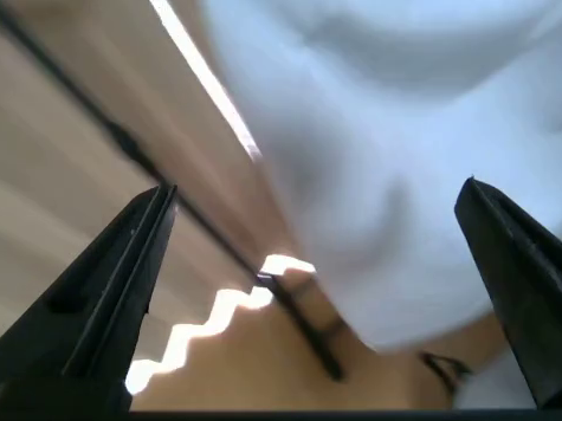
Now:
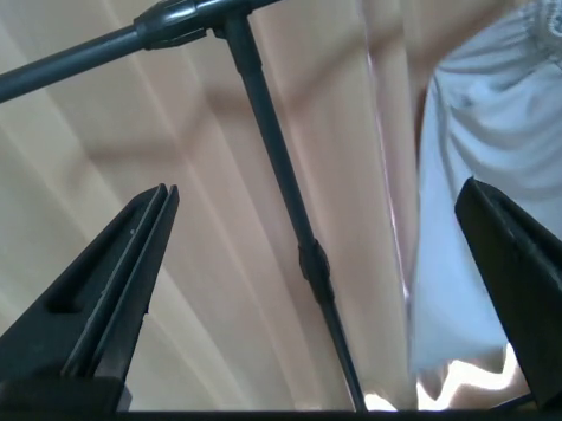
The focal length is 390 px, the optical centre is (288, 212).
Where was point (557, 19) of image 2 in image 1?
out of view
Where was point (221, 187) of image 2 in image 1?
[39, 109]
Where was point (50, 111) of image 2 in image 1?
out of view
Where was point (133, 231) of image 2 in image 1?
on the gripper
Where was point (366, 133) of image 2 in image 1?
[151, 22]
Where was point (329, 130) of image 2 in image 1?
[119, 28]
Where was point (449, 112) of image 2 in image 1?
out of view
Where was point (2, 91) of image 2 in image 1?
out of view
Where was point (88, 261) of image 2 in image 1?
on the gripper
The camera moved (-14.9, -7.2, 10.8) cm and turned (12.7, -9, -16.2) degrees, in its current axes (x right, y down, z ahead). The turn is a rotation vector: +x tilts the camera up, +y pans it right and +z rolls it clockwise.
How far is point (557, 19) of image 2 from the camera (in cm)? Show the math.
Same point in image 1: out of view, so can't triangulate
Depth by eye ≈ 39.8 cm
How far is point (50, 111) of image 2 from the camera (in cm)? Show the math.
Same point in image 1: out of view, so can't triangulate
Depth by eye ≈ 44.5 cm
